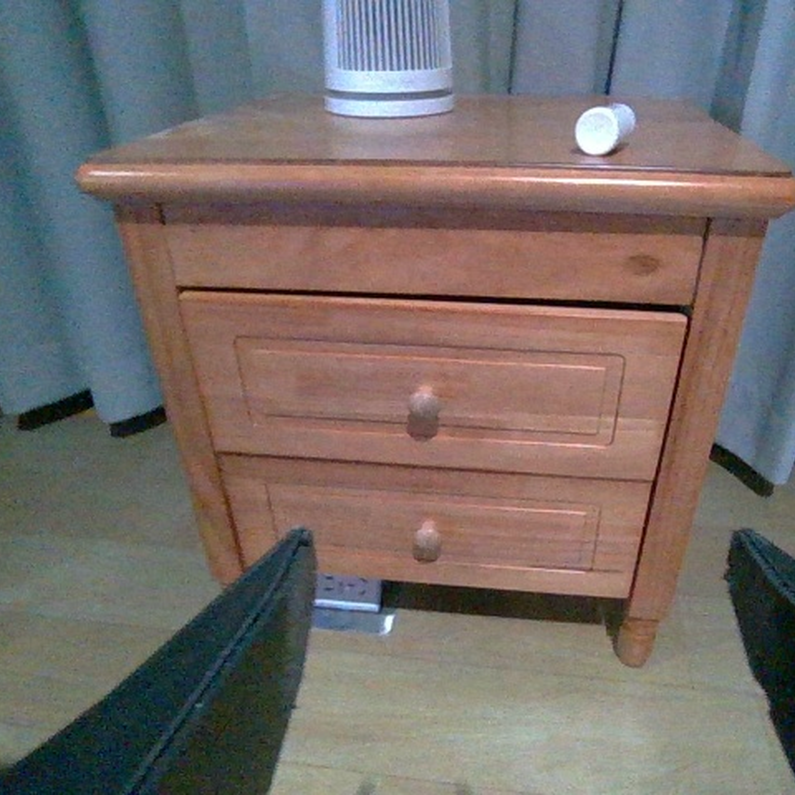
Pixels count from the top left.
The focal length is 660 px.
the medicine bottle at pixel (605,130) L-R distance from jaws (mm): 85 right
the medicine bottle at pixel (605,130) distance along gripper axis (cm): 39.6
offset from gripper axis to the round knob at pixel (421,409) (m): 0.043 left, then 0.194 down
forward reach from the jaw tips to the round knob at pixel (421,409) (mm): 373
